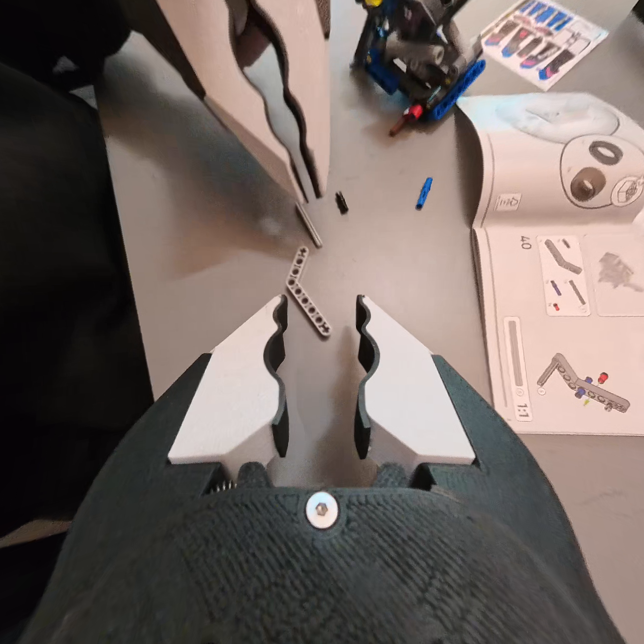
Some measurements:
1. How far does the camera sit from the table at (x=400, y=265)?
189 millimeters
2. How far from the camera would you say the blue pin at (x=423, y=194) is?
197 millimeters
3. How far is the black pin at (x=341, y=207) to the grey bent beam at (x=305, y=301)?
78 millimeters
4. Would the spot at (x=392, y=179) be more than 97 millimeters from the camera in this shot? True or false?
True
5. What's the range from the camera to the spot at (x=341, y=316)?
183 millimeters
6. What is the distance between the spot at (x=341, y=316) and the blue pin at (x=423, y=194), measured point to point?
109 millimeters
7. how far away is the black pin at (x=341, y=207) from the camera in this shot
202 millimeters
